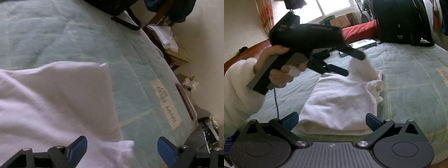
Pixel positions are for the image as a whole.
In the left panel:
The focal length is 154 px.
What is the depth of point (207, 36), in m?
1.202
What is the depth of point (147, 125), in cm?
35.3
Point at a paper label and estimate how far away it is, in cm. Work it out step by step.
Position in the image: (165, 104)
Endpoints: (155, 79), (177, 127)
Size in pixels = sqrt((177 - 155)^2 + (127 - 79)^2) = 53 px
Physical size ≈ 16.5 cm
Distance = focal length * physical size / size in pixels = 154 * 16.5 / 53 = 47.9 cm
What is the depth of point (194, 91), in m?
1.443
